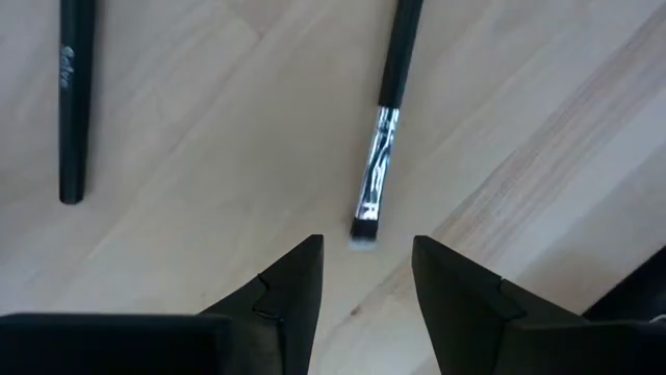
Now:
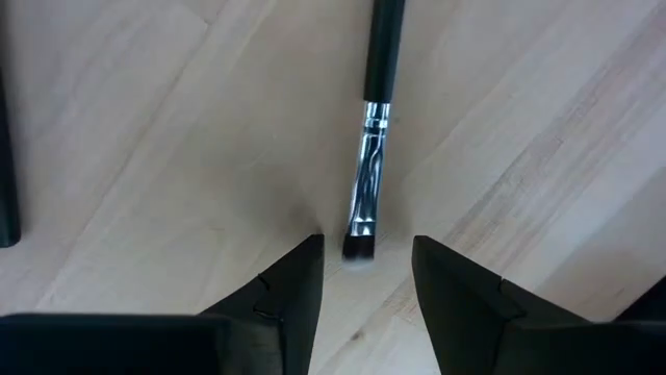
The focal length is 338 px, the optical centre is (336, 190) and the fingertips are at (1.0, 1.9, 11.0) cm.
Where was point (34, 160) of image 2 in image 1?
[105, 135]
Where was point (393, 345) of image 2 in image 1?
[388, 322]
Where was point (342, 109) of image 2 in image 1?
[358, 115]
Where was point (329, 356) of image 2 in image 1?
[329, 329]
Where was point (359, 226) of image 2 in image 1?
[366, 211]
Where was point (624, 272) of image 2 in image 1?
[591, 273]
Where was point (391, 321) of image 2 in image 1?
[387, 299]
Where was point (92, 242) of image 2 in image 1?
[139, 208]
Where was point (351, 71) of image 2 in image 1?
[368, 82]
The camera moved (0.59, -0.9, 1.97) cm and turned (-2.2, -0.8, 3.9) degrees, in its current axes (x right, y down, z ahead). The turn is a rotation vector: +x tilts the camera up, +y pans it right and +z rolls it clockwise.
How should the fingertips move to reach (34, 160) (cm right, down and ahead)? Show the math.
Same point in image 1: (105, 135)
Lens distortion: small
Without the rotation = (105, 135) rotated by (2.2, 0.8, -3.9) degrees = (107, 138)
Disparity in x = 107 - 34 = 73 px
Pixels from centre = 107 - 336 = -229 px
Depth = (focal length * move right - pixels from centre * move ahead) / disparity = (338 * 0.59 - (-229) * 1.97) / 73 = (199.42 - (-451.13)) / 73 = 650.55 / 73 = 8.9 cm
Right of the camera = (x - centre x) * depth / focal length = (34 - 336) * 8.9 / 338 = -8.0 cm
Down from the camera = (y - centre y) * depth / focal length = (160 - 190) * 8.9 / 338 = -0.8 cm
From the fingertips = (right, down, depth) - fingertips = (-8.0, -0.8, 8.9) - (1.0, 1.9, 11.0) = (-9.0, -2.7, -2.1) cm
Is that point where the fingertips would close? no
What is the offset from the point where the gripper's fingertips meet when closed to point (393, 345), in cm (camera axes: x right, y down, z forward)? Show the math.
Same point in image 1: (388, 322)
Lens distortion: small
Without the rotation = (388, 322) rotated by (2.2, 0.8, -3.9) degrees = (400, 304)
Disparity in y = 304 - 345 = -41 px
Pixels from centre = 304 - 190 = 114 px
Depth = (focal length * move down - pixels from centre * move ahead) / disparity = (338 * (-0.9) - 114 * 1.97) / (-41) = (-304.2 - 224.58) / (-41) = -528.78 / (-41) = 12.9 cm
Right of the camera = (x - centre x) * depth / focal length = (393 - 336) * 12.9 / 338 = 2.2 cm
Down from the camera = (y - centre y) * depth / focal length = (345 - 190) * 12.9 / 338 = 5.9 cm
From the fingertips = (right, down, depth) - fingertips = (2.2, 5.9, 12.9) - (1.0, 1.9, 11.0) = (1.2, 4.0, 1.9) cm
Is that point where the fingertips would close? no
